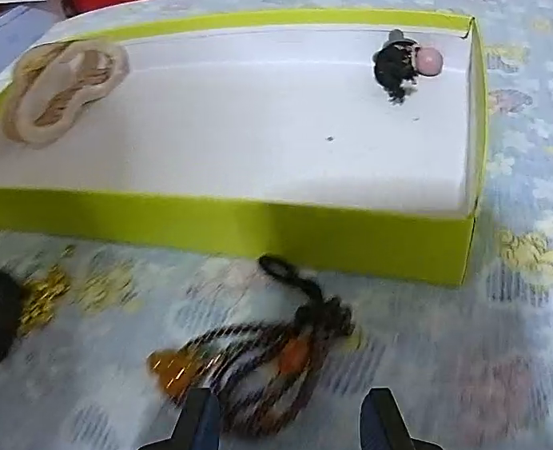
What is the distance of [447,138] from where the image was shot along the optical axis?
0.689 feet

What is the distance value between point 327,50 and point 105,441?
0.745 ft

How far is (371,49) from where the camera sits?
25.7cm

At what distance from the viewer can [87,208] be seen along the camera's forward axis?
0.188m

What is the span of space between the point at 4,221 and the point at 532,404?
0.240 metres

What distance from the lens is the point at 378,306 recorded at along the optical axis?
0.158m

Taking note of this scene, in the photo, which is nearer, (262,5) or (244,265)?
(244,265)

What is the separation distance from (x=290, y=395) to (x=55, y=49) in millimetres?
257

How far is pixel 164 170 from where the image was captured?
229 mm

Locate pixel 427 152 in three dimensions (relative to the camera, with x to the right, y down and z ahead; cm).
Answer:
(6.5, -3.3, 20.5)

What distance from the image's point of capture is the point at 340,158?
0.211 metres

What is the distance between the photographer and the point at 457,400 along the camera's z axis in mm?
130

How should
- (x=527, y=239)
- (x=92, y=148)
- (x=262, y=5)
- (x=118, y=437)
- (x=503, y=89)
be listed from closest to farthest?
(x=118, y=437)
(x=527, y=239)
(x=503, y=89)
(x=92, y=148)
(x=262, y=5)

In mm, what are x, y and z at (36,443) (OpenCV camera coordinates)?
(-84, 73, 143)

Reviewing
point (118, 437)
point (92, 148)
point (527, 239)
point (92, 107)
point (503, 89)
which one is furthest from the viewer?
point (92, 107)

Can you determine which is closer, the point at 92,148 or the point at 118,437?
the point at 118,437

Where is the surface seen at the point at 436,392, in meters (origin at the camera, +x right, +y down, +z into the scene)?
(0.048, 0.049, 0.134)

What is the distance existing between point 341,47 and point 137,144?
4.87 inches

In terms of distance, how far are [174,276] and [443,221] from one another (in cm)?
10.1

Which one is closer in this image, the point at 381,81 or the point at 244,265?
the point at 244,265

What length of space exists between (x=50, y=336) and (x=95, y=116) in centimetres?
15.7

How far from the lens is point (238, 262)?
182mm

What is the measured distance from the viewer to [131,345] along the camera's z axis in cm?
16.5
